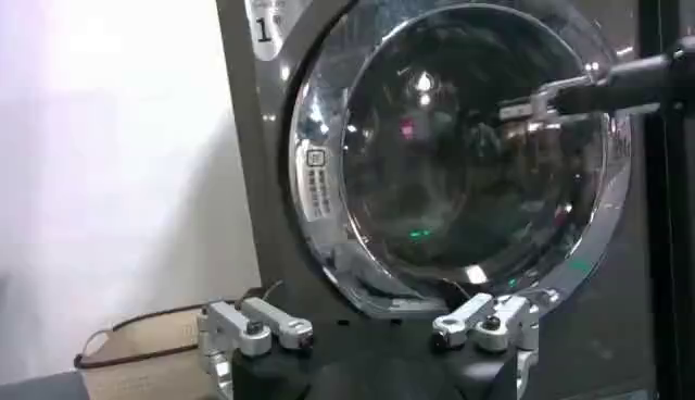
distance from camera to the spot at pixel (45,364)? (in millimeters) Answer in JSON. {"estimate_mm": 1228}
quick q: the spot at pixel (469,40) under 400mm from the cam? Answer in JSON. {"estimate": false}
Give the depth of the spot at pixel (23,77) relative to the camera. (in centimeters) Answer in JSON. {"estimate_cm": 120.6}
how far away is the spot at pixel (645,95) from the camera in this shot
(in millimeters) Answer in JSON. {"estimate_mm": 299}
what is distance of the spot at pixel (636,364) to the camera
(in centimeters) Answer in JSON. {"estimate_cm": 65.1}
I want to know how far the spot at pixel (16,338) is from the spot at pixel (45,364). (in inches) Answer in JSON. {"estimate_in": 5.0}
